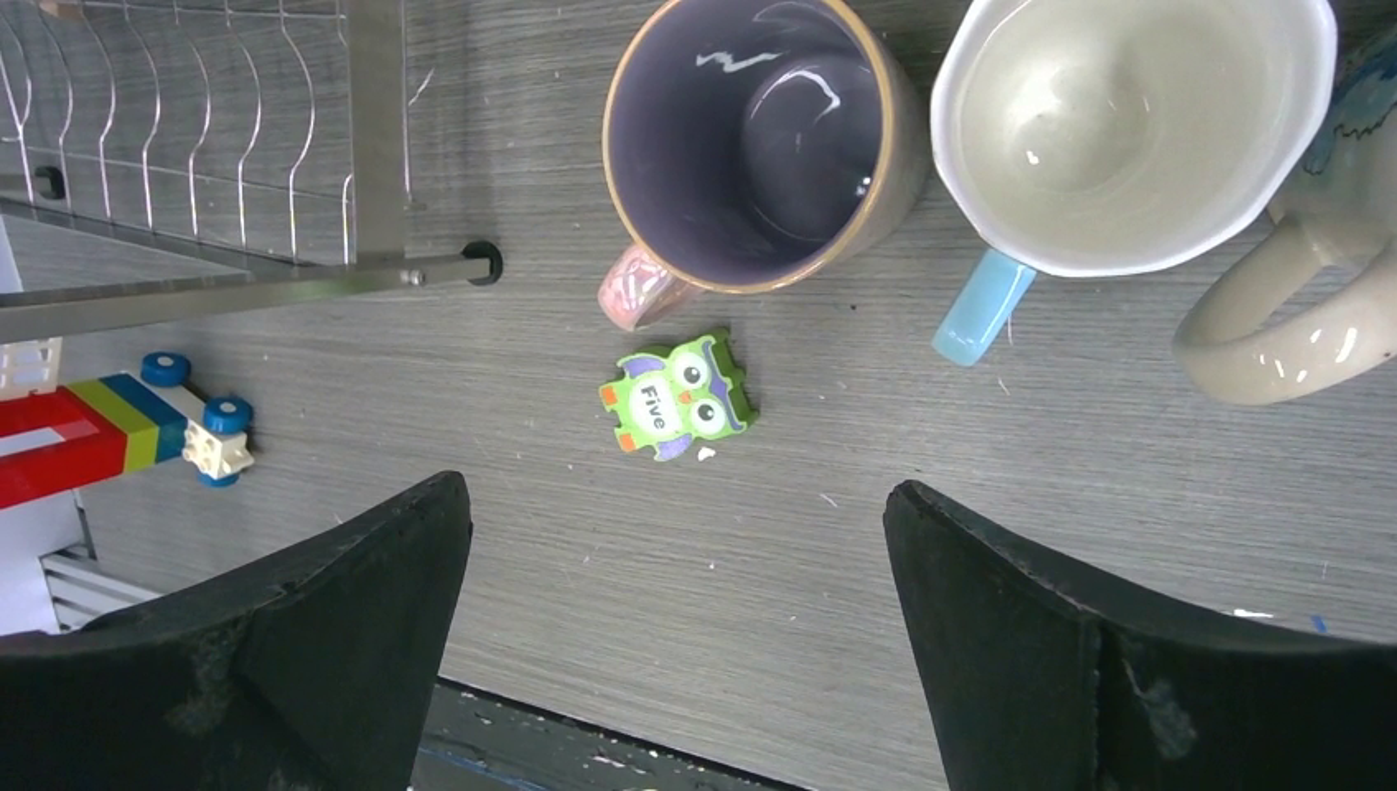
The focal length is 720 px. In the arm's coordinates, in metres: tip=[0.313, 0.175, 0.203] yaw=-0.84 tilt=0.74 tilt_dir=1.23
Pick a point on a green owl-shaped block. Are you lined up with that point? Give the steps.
Green owl-shaped block: pixel (676, 402)
Spot straight below the gripper: (850, 351)
Error right in the image ≈ -0.078 m
Error up in the image ≈ -0.027 m
Image right, in the arm's axes = (cos(yaw), sin(yaw)) = (cos(-0.84), sin(-0.84)) = (0.667, -0.745)
Image up, in the arm's axes = (-sin(yaw), cos(yaw)) = (0.745, 0.667)
Move = error right × image right + error up × image up = -0.078 × (0.667, -0.745) + (-0.027) × (0.745, 0.667) = (-0.072, 0.040) m
New position = tip + move = (0.313, 0.175) + (-0.072, 0.040) = (0.241, 0.215) m
Length of the move = √((-0.072)² + 0.040²) = 0.082 m
Lined up (within 0.02 m)? 0.082 ≥ 0.02, so no
